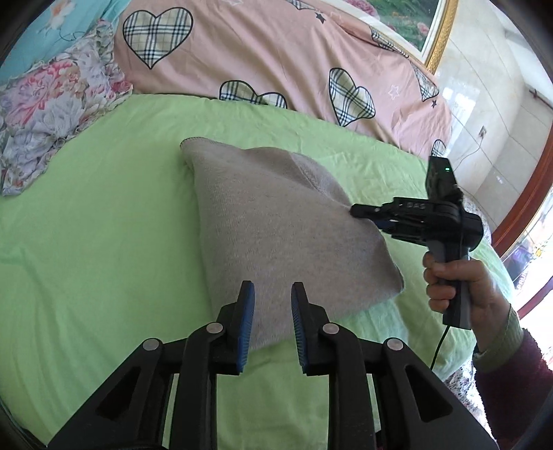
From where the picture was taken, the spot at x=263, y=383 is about 15.1 centimetres away.
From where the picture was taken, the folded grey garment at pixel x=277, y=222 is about 21.4 centimetres away.
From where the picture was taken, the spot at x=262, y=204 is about 22.3 centimetres away.
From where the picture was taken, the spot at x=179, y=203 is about 25.7 centimetres away.
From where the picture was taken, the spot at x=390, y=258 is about 25.7 centimetres away.
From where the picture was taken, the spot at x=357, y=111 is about 58.1 centimetres away.
